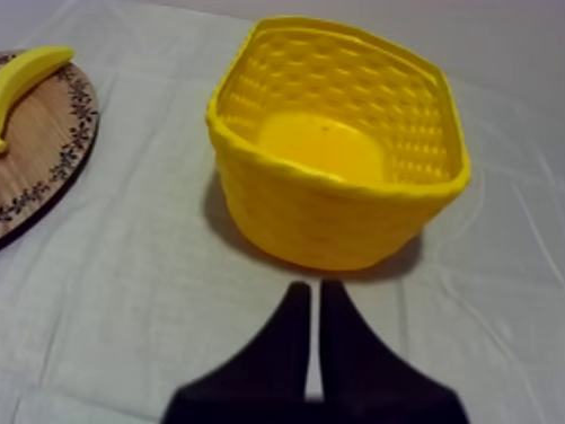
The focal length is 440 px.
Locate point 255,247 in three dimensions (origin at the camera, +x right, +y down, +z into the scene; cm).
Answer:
(-2.0, 2.7, 33.2)

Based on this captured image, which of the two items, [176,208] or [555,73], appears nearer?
[176,208]

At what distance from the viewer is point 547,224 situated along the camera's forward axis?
1.398ft

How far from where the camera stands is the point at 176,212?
1.110ft

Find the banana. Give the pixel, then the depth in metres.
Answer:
(12, 89), 0.361 metres

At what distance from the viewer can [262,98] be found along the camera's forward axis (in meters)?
0.41

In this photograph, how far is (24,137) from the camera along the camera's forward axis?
1.160ft

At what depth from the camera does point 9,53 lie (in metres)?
0.42

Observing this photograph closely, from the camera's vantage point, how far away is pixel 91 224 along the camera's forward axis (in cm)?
31.4

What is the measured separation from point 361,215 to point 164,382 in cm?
15.9

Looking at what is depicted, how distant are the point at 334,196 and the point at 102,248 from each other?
17.5 centimetres

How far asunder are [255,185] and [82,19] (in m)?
0.44

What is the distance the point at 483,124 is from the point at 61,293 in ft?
1.73

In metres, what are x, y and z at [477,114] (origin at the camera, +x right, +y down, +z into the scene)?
(0.267, -0.136, 0.552)

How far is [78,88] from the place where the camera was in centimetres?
39.7

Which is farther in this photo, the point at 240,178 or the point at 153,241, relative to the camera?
the point at 153,241

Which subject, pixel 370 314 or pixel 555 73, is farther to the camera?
pixel 555 73

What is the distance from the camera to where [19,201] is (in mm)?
300
